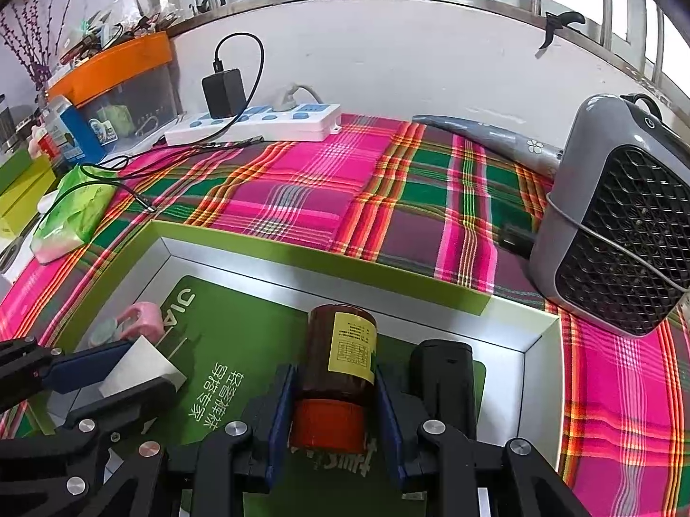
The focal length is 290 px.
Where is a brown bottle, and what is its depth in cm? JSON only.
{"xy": [337, 371], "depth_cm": 10.1}
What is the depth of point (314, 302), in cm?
15.4
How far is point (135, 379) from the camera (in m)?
0.111
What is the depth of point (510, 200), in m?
0.211
